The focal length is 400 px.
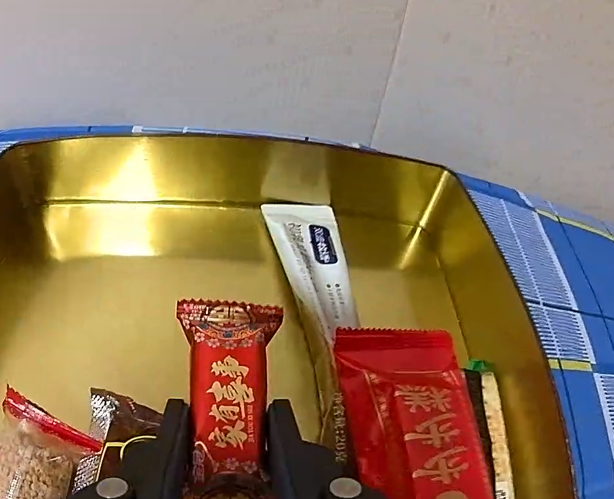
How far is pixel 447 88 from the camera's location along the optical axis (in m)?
0.326

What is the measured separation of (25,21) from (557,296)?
0.476m

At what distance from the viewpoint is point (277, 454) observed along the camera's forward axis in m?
0.086

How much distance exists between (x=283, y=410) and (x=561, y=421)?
0.120m

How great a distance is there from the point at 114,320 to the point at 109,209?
0.084 meters

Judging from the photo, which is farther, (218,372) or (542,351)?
(542,351)

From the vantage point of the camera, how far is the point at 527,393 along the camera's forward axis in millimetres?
157

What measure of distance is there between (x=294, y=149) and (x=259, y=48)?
0.130m

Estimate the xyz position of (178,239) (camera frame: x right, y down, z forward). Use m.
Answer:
(-0.074, -0.007, 0.225)

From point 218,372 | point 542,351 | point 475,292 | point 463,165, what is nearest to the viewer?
point 218,372

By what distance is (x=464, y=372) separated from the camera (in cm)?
17.4

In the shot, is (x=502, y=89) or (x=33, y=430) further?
(x=502, y=89)

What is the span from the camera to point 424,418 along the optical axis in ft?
0.446

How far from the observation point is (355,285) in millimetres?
226

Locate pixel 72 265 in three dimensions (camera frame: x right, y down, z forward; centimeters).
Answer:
(-13.0, 0.6, 19.9)

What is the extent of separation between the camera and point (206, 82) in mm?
314

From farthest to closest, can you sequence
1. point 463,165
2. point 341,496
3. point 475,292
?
point 463,165, point 475,292, point 341,496

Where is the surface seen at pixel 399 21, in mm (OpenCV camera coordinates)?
(82, -184, 284)

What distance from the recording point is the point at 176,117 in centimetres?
33.2

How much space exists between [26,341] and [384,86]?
32.3 cm

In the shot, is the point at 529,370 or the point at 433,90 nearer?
the point at 529,370

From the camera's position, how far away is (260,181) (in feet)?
0.785

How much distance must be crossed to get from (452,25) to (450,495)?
324 millimetres
